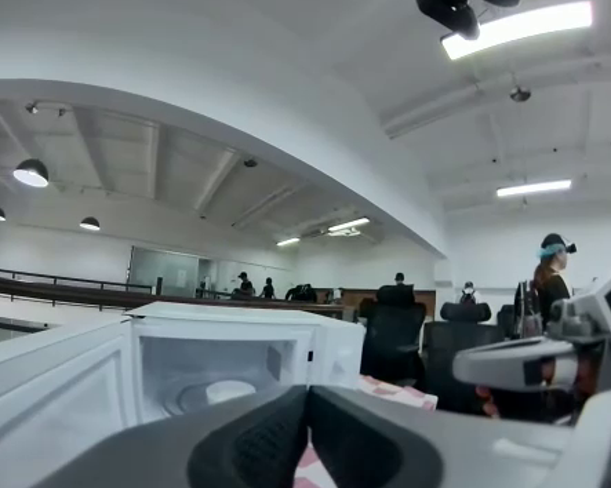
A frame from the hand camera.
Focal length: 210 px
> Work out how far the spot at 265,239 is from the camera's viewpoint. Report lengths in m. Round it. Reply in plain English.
The spot at 265,239 is at a depth of 6.5m.
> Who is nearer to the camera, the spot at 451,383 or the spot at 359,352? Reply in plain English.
The nearer to the camera, of the spot at 451,383 and the spot at 359,352, is the spot at 359,352.
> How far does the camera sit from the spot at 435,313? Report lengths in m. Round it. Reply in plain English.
The distance from the camera to the spot at 435,313 comes out to 4.3m.
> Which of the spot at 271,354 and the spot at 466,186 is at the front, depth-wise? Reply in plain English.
Between the spot at 271,354 and the spot at 466,186, the one that comes first in depth is the spot at 271,354.
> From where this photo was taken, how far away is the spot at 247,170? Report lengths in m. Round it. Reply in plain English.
The spot at 247,170 is at a depth of 4.3m.
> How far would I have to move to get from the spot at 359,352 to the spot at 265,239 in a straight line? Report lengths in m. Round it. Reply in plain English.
Straight-line distance, the spot at 359,352 to the spot at 265,239: 6.2m.
